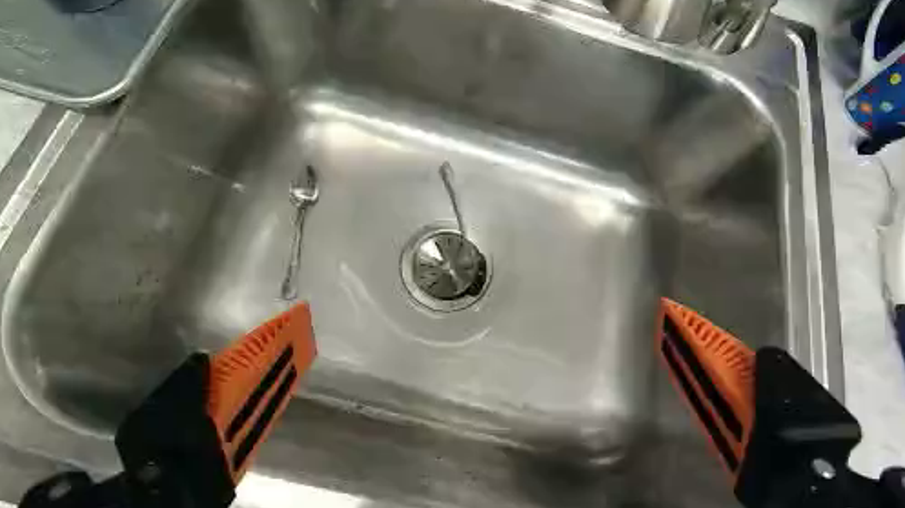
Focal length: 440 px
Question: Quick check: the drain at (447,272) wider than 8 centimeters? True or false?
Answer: true

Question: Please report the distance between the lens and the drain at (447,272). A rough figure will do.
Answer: 54 centimeters

